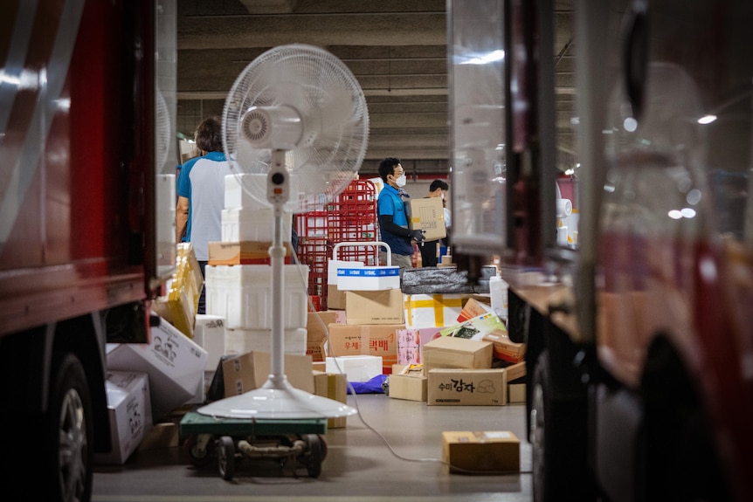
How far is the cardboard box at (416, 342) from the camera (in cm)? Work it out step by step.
Edges: (396, 330), (440, 330)
Actual span ≈ 35.8 cm
Apparent span = 440 − 396 = 44 px
Focal length ≈ 970 px
Distance from the camera = focal length × actual span ÷ apparent span = 970 × 35.8 ÷ 44 = 789.2 cm
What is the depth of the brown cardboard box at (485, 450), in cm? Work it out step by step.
Edges: (442, 453), (520, 452)
Actual span ≈ 37.1 cm
Apparent span = √((520 − 442)² + (453 − 452)²) = 78 px
Distance from the camera = focal length × actual span ÷ apparent span = 970 × 37.1 ÷ 78 = 461.4 cm
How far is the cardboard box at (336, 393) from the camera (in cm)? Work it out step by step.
Edges: (330, 373), (330, 428)
Actual span ≈ 33.9 cm
Apparent span = 428 − 373 = 55 px
Distance from the camera = focal length × actual span ÷ apparent span = 970 × 33.9 ÷ 55 = 597.9 cm
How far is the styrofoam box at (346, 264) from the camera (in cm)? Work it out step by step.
Edges: (327, 265), (364, 265)
Actual span ≈ 38.3 cm
Apparent span = 364 − 327 = 37 px
Distance from the camera = focal length × actual span ÷ apparent span = 970 × 38.3 ÷ 37 = 1004.1 cm
